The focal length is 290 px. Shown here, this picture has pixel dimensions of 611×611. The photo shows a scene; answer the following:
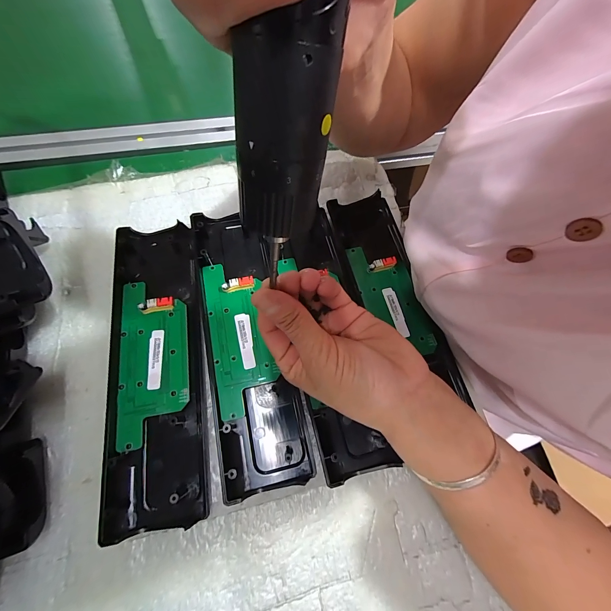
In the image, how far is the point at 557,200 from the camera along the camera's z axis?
0.126m

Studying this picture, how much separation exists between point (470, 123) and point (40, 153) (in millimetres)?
433

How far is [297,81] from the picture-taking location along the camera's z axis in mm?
85

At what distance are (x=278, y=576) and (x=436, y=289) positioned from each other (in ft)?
0.753

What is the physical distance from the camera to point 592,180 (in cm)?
11.5

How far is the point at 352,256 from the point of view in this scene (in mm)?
287

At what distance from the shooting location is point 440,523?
221 millimetres

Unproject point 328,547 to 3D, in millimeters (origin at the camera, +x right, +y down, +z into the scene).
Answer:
(17, 178, 212)

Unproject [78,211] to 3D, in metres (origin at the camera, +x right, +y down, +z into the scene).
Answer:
(-0.234, -0.096, 0.297)

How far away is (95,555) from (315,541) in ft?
0.507

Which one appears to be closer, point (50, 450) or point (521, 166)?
point (521, 166)

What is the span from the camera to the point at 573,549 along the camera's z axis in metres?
0.163

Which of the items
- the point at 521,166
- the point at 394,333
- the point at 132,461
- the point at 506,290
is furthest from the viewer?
the point at 132,461

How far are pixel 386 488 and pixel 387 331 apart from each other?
5.28 inches

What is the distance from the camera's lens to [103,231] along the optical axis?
0.289m

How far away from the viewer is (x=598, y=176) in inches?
4.49

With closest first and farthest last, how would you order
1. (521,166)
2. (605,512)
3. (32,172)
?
(521,166)
(605,512)
(32,172)

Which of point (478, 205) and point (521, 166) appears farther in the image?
point (478, 205)

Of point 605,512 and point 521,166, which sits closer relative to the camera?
point 521,166

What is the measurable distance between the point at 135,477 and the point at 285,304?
183 millimetres

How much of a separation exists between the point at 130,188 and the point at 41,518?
296 millimetres

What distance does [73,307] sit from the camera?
262 mm

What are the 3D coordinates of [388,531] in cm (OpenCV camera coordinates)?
(6.3, 17.0, 21.7)
